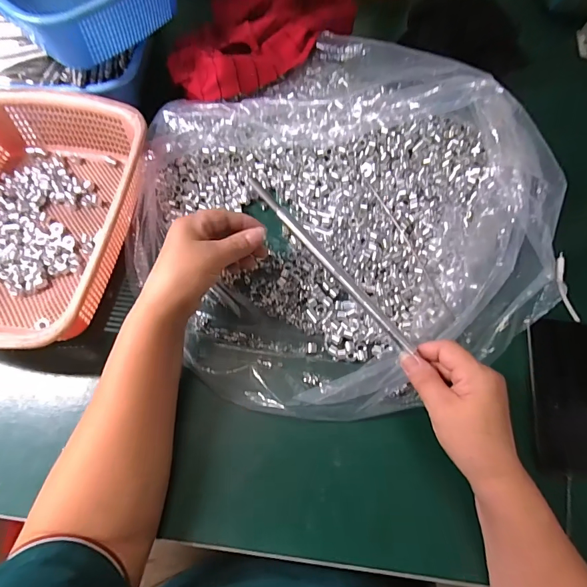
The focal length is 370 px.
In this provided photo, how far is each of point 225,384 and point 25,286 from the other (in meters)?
0.251

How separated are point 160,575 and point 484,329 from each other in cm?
43.9

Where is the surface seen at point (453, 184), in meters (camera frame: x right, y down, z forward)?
(0.193, -0.131, 0.449)

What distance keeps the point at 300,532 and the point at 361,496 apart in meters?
0.067

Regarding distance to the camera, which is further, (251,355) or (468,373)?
(251,355)

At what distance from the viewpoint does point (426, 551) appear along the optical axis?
0.346m

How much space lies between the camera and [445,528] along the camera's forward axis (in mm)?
349

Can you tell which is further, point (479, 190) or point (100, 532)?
point (479, 190)

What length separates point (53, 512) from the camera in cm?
28.3

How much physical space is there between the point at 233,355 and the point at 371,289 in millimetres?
172

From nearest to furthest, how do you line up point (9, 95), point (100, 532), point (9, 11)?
1. point (100, 532)
2. point (9, 11)
3. point (9, 95)

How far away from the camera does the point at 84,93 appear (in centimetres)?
42.9

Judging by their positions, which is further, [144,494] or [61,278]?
[61,278]

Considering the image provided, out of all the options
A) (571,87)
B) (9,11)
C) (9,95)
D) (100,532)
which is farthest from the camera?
(571,87)

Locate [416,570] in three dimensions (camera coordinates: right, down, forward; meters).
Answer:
(0.112, 0.252, 0.340)

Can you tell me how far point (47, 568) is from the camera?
0.758 feet

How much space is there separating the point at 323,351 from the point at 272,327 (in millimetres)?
62

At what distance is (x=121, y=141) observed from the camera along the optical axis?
0.459m

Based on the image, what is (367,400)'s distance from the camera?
1.273ft

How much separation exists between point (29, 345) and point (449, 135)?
52.6 cm

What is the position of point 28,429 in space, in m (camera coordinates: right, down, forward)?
(-0.262, 0.135, 0.370)

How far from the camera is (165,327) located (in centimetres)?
32.6

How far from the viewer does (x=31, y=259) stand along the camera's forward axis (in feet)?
1.381
